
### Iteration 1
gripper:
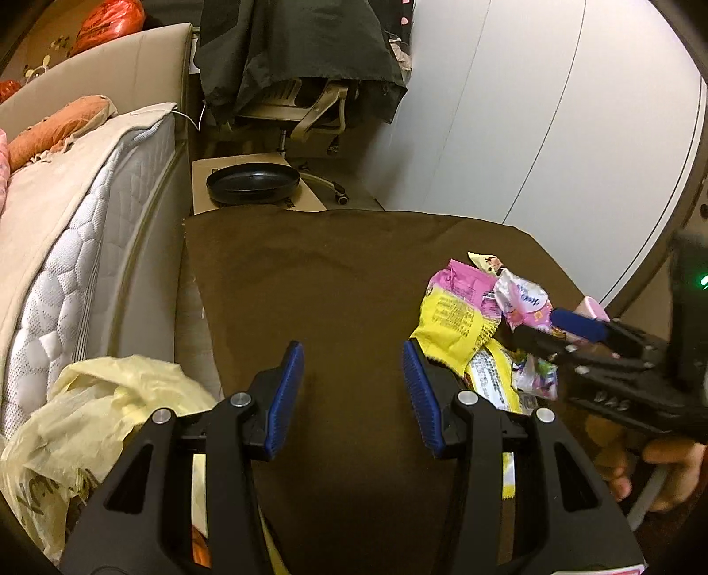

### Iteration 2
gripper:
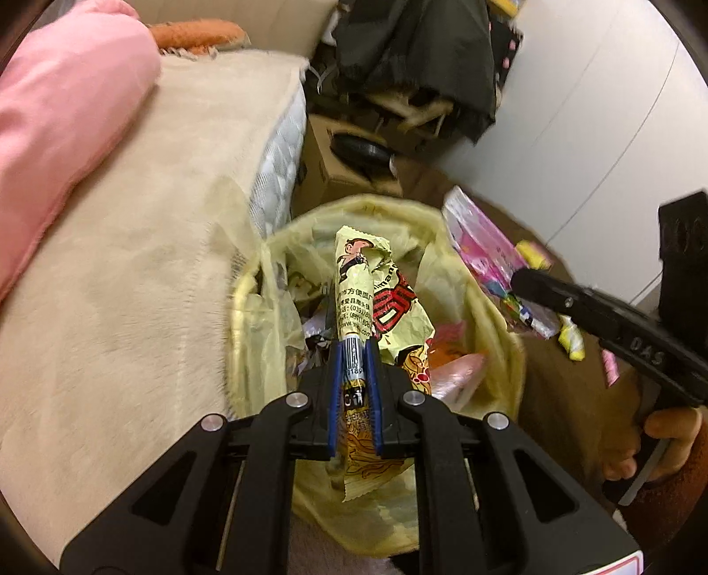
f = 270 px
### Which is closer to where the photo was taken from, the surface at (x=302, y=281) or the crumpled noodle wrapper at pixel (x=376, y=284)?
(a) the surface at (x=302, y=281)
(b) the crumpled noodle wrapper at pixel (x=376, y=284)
(b)

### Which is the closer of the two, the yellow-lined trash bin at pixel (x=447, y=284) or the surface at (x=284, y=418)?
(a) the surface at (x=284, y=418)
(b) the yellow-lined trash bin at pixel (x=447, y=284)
(a)

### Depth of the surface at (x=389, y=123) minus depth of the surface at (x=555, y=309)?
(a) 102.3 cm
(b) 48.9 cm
(a)

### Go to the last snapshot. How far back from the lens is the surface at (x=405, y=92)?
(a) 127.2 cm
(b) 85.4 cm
(b)

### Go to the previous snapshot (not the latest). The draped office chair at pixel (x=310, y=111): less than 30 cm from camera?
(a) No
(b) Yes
(a)

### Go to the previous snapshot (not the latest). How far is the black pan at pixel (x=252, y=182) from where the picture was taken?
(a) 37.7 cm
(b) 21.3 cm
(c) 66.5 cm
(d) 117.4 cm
(c)

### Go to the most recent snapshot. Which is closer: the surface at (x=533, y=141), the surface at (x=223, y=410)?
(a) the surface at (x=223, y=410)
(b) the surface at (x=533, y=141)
(a)

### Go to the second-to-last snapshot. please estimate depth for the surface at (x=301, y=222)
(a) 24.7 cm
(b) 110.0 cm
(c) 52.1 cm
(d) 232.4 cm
(a)

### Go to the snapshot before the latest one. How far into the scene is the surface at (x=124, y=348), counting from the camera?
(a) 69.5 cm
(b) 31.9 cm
(b)

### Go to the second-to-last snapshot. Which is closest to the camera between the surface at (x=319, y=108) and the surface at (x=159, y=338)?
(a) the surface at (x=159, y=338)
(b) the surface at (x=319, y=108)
(a)

